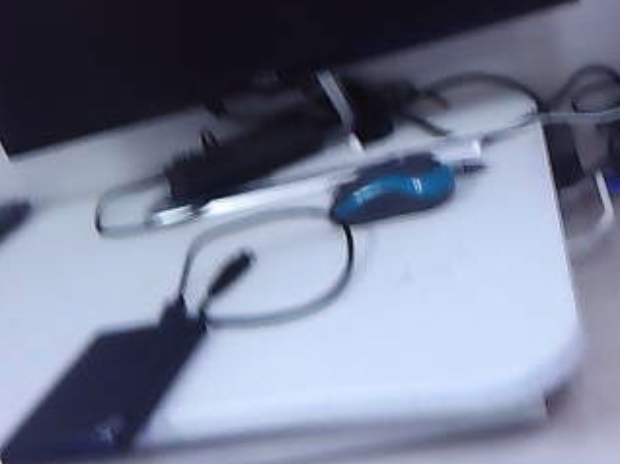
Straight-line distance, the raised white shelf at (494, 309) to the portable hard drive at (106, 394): 22cm.
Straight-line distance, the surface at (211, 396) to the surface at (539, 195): 26cm.
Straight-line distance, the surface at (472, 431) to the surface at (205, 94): 42cm.
